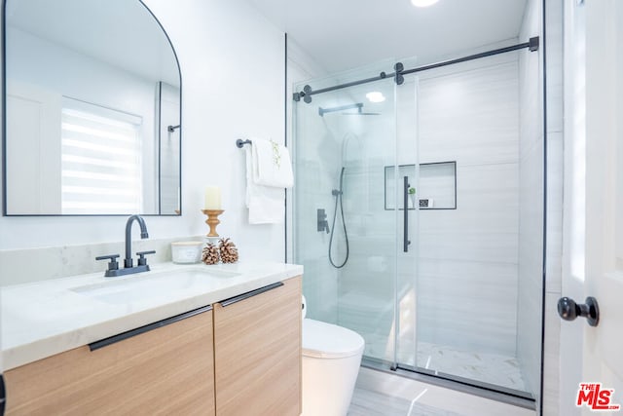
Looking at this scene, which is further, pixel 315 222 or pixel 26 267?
pixel 315 222

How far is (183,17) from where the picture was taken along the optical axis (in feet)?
4.76

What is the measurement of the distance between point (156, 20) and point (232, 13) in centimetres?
55

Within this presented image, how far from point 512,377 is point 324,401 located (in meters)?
1.41

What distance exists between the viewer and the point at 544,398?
1437 millimetres

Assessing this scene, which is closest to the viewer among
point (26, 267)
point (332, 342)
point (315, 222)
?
point (26, 267)

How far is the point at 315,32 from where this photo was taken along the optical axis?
219 cm

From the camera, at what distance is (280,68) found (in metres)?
2.15

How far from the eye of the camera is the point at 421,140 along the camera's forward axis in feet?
8.57

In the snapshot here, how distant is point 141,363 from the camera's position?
2.16 ft

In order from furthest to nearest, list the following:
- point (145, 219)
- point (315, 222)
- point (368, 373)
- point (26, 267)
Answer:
1. point (315, 222)
2. point (368, 373)
3. point (145, 219)
4. point (26, 267)

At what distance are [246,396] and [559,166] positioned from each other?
65.3 inches

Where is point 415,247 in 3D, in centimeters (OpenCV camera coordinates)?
(70, 27, 204)

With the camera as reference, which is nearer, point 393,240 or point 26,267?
point 26,267

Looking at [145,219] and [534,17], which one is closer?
[145,219]

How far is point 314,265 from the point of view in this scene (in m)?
2.34

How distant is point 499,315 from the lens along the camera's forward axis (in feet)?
7.70

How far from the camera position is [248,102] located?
6.03 ft

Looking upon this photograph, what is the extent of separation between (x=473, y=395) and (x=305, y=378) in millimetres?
980

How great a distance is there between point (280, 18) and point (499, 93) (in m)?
1.74

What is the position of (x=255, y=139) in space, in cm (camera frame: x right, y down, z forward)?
(-32, -39, 174)

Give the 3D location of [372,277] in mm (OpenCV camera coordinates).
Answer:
(429, 488, 2135)

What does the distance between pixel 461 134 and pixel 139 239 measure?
240cm
